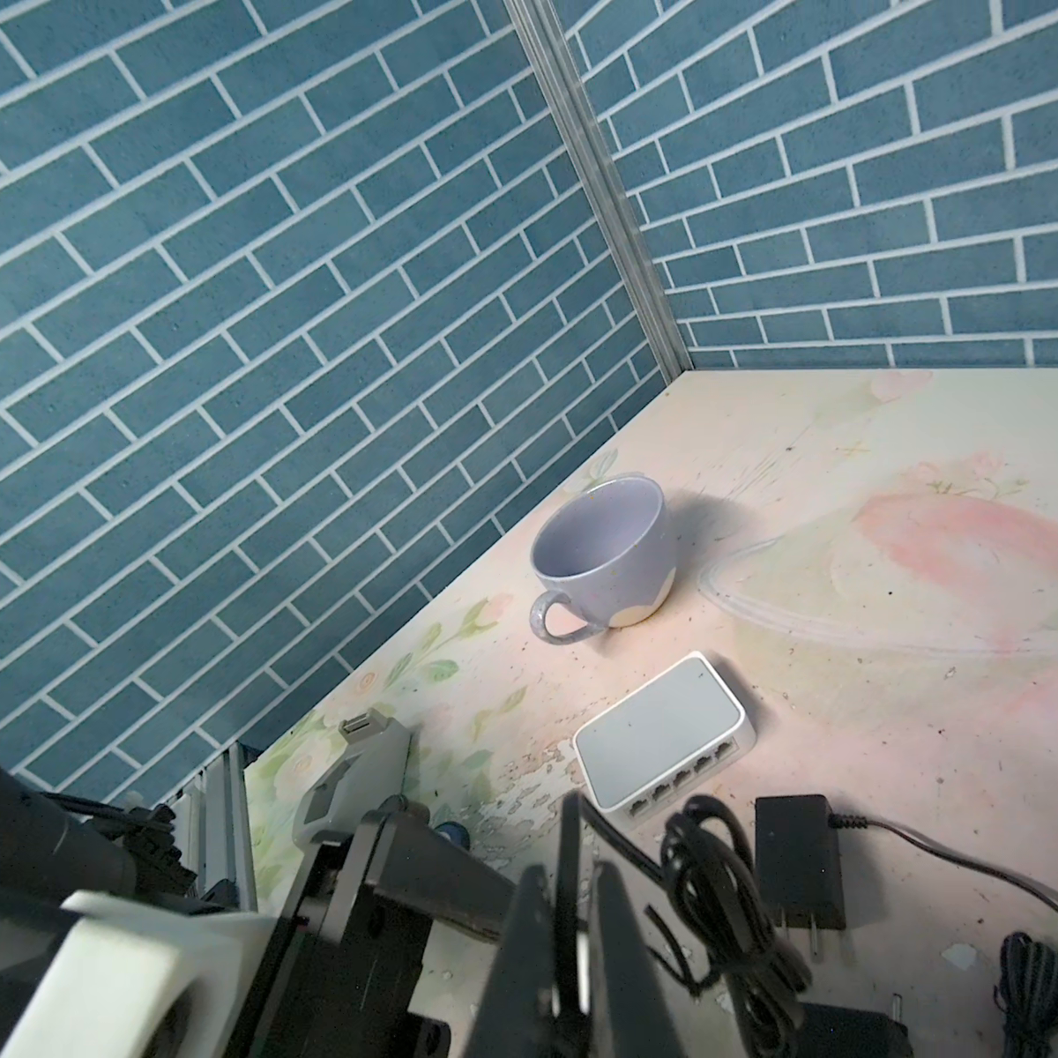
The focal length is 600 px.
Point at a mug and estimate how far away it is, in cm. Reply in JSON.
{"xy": [629, 575], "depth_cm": 44.3}
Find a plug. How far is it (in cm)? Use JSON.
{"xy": [799, 872], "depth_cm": 27.2}
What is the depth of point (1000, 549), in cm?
37.4
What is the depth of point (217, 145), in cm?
56.3
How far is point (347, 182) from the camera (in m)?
0.624
